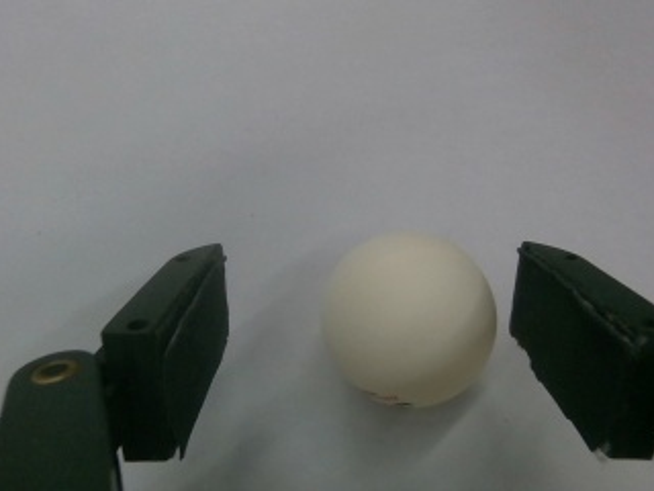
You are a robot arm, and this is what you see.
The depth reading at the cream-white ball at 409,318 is 3 in.
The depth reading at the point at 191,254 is 4 in.
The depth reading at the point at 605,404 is 3 in.
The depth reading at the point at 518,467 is 4 in.
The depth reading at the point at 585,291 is 3 in.
